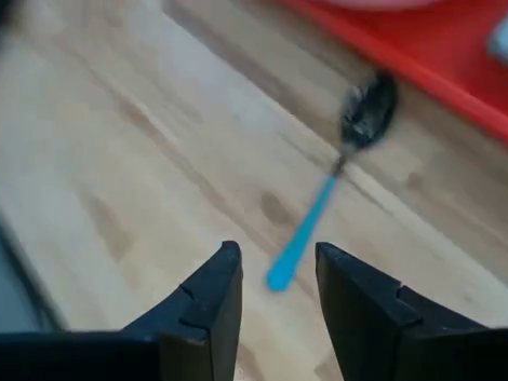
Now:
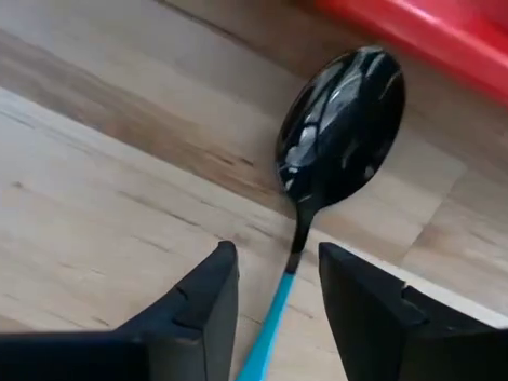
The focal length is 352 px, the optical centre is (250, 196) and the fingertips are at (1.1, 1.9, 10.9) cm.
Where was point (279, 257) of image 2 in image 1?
[329, 172]
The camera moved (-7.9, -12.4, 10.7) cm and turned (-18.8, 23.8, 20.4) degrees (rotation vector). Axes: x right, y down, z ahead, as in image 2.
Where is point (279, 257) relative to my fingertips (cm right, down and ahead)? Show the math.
In image 1: (329, 172)
Lens distortion: small
Corrected for the turn = (329, 172) rotated by (18.8, -23.8, -20.4) degrees = (146, 48)
Disparity in y = 48 - 257 = -209 px
Pixels from centre = 48 - 196 = -148 px
Depth = (focal length * move down - pixels from centre * move ahead) / disparity = (352 * (-12.4) - (-148) * 10.7) / (-209) = (-4364.8 - (-1583.6)) / (-209) = -2781.2 / (-209) = 13.3 cm
Right of the camera = (x - centre x) * depth / focal length = (279 - 250) * 13.3 / 352 = 1.1 cm
Down from the camera = (y - centre y) * depth / focal length = (257 - 196) * 13.3 / 352 = 2.3 cm
From the fingertips = (right, down, depth) - fingertips = (1.1, 2.3, 13.3) - (1.1, 1.9, 10.9) = (0.0, 0.4, 2.4) cm
Is that point where the fingertips would close? no
